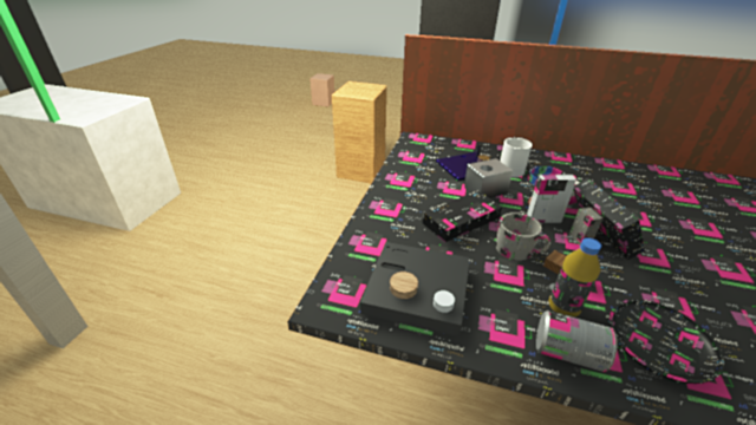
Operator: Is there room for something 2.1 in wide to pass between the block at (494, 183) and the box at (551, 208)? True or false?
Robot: True.
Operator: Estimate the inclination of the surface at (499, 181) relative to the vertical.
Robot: 0 deg.
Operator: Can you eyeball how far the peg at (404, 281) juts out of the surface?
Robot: 0.7 in.
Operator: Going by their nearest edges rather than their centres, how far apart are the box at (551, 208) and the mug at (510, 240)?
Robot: 3.1 in.
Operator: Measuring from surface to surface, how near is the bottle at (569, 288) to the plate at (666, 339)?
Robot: 1.8 in.
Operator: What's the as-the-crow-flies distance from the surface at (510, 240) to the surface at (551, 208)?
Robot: 7.8 in.
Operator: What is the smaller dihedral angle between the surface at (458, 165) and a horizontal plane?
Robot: 0 deg.
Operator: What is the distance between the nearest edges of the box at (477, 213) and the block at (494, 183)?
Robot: 0.5 in.
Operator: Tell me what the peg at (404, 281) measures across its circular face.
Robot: 2.1 in.
